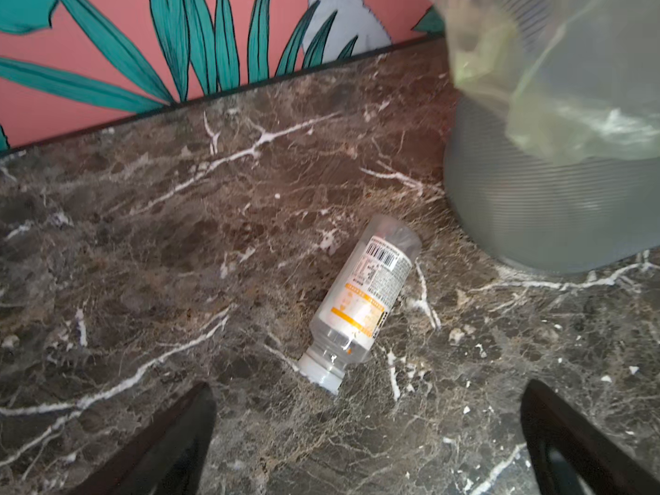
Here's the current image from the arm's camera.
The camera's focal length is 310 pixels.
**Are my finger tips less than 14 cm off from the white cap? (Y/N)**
N

